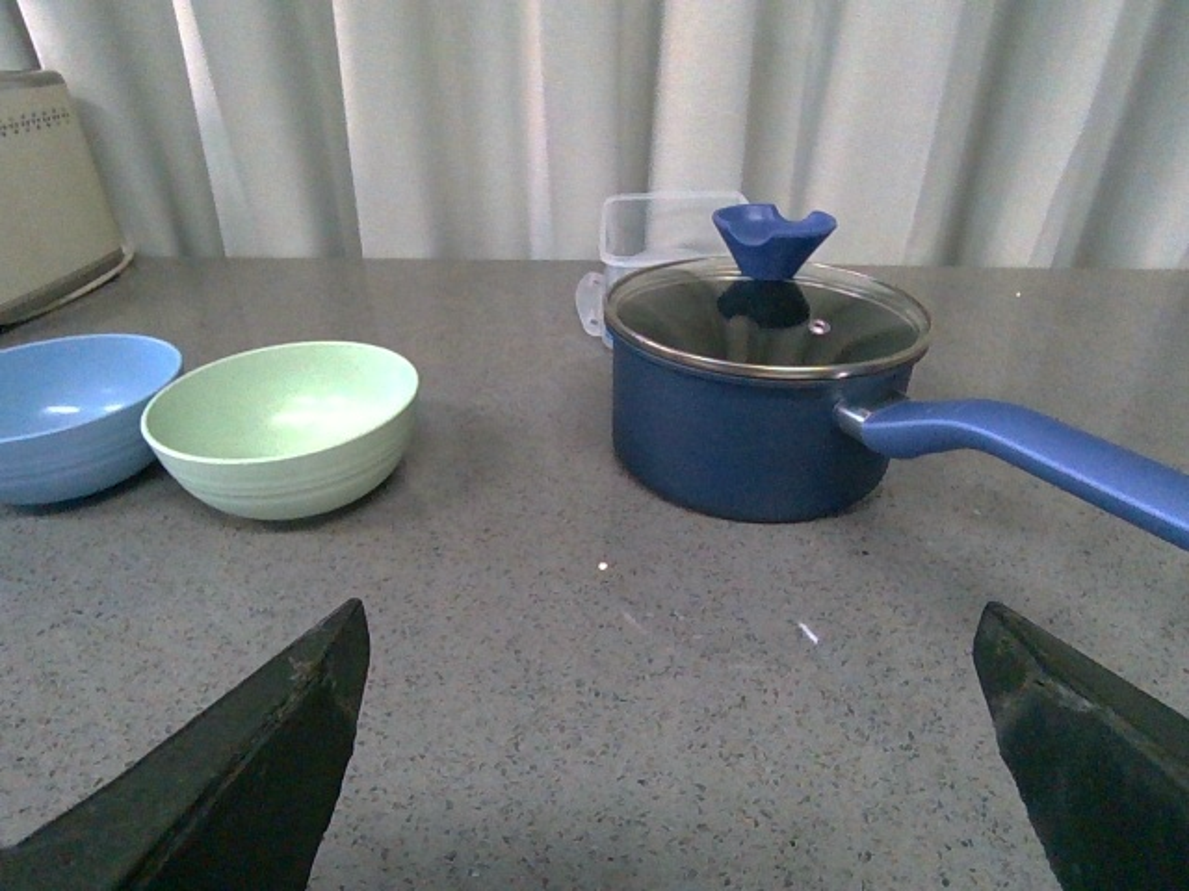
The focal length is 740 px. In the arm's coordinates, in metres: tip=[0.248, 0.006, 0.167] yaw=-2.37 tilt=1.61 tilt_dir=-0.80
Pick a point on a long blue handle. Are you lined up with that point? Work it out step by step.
Long blue handle: at (1121, 481)
Going straight down, the gripper lands: below the image
Error right in the image ≈ 0.164 m
Error up in the image ≈ 0.132 m
Image right, in the arm's axes = (cos(yaw), sin(yaw)) = (cos(-2.37), sin(-2.37)) = (-0.717, -0.697)
Image up, in the arm's axes = (-sin(yaw), cos(yaw)) = (0.697, -0.717)
Move = error right * image right + error up * image up = 0.164 * (-0.717, -0.697) + 0.132 * (0.697, -0.717) = (-0.026, -0.209) m
Target = tip + move = (0.248, 0.006) + (-0.026, -0.209) = (0.222, -0.203) m
Length of the move = sqrt((-0.026)^2 + (-0.209)^2) = 0.211 m
Lined up (within 0.02 m)? 0.211 >= 0.02, so no
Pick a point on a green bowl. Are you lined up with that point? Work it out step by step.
Green bowl: at (287, 431)
Going straight down, the gripper lands: below the image
Error right in the image ≈ -0.195 m
Error up in the image ≈ 0.314 m
Image right, in the arm's axes = (cos(yaw), sin(yaw)) = (cos(-2.37), sin(-2.37)) = (-0.717, -0.697)
Image up, in the arm's axes = (-sin(yaw), cos(yaw)) = (0.697, -0.717)
Move = error right * image right + error up * image up = -0.195 * (-0.717, -0.697) + 0.314 * (0.697, -0.717) = (0.359, -0.089) m
Target = tip + move = (0.248, 0.006) + (0.359, -0.089) = (0.607, -0.083) m
Length of the move = sqrt(0.359^2 + (-0.089)^2) = 0.370 m
Lined up (within 0.02 m)? 0.370 >= 0.02, so no
